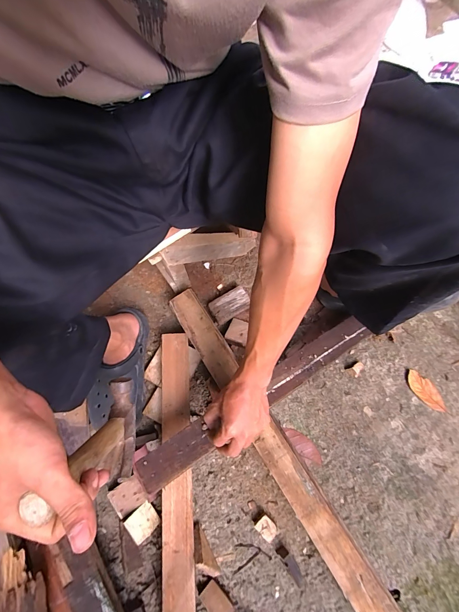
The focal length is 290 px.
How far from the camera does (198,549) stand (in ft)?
1.734

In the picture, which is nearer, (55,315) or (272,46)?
(272,46)

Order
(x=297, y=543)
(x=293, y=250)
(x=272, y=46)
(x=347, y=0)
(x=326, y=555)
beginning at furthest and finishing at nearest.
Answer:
(x=297, y=543) → (x=326, y=555) → (x=293, y=250) → (x=272, y=46) → (x=347, y=0)

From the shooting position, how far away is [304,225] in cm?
27.7

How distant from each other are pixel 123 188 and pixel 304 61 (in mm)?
272

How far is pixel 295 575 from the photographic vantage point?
53.2 centimetres

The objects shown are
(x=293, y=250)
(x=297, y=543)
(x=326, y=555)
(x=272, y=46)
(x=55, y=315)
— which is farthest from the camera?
(x=297, y=543)

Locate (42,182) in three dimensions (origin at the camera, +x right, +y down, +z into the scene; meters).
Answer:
(-0.224, -0.147, 0.348)

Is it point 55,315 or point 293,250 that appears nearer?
point 293,250

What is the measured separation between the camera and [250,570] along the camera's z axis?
0.552 m

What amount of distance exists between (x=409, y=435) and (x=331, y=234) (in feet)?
1.800

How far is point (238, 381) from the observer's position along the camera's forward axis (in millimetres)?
449

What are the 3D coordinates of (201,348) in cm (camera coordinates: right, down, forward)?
(-5.9, 9.0, 61.5)

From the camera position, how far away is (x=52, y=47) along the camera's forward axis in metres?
0.225

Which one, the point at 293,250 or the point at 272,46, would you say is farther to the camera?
the point at 293,250

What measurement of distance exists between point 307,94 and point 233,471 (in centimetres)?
63.7

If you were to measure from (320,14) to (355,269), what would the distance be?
276 mm

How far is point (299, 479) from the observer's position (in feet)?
1.735

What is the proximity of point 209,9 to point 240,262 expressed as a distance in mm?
612

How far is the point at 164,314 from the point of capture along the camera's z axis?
2.410ft

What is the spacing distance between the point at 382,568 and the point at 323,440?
9.21 inches

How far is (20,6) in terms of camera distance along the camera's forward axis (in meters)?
0.194

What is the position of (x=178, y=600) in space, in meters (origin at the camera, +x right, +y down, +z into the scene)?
(-0.088, 0.514, 0.507)
